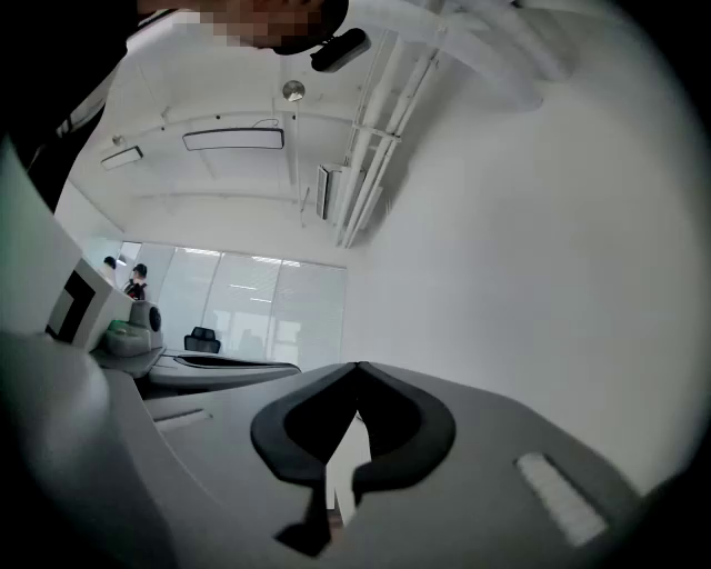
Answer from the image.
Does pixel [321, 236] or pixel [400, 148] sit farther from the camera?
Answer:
pixel [321, 236]
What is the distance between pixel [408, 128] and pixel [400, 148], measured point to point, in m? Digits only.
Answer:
0.28
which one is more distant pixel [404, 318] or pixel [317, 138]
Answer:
pixel [317, 138]
